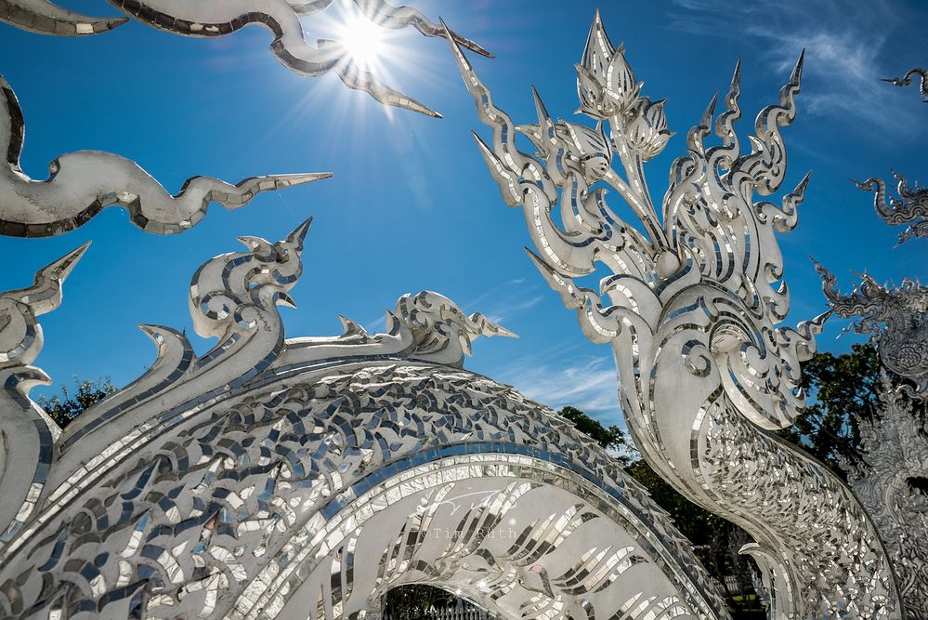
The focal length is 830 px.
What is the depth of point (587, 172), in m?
2.828
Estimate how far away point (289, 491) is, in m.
1.998
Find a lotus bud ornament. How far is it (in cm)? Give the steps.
Pixel: (605, 77)
Endpoints: (597, 13), (610, 116)
Size in pixels = √((610 - 597)² + (116 - 13)²) = 104 px
Real size ≈ 38.0 cm
Distance = focal length · real size / size in pixels = 830 · 38.0 / 104 = 303.3 cm
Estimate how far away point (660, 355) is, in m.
2.765
